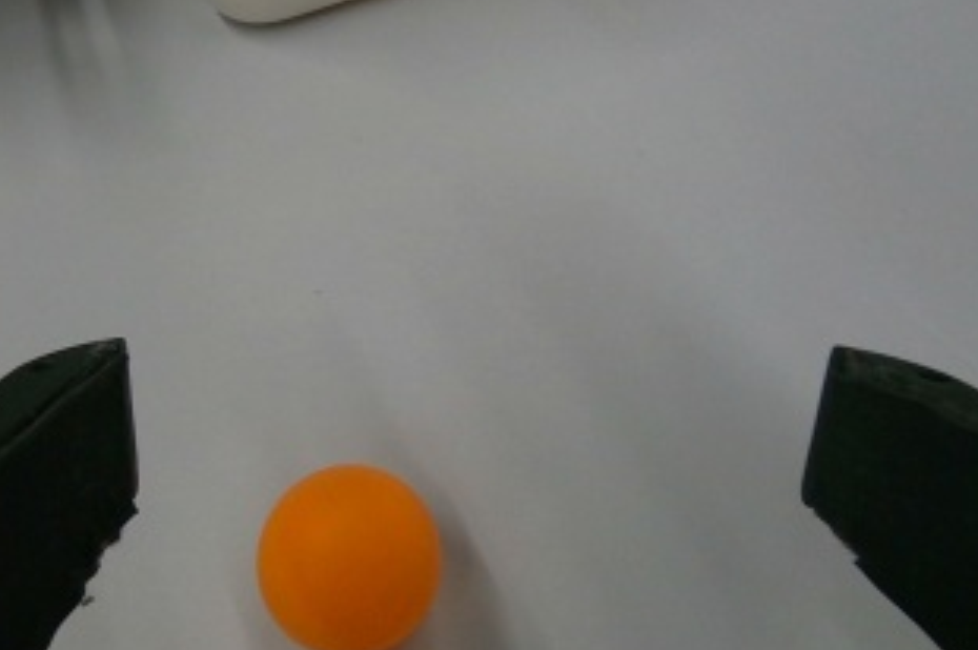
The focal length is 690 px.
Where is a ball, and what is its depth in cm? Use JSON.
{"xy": [345, 556], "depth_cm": 13.7}
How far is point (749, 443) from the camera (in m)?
0.18
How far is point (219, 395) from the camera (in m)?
0.20
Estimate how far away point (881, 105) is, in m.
0.24
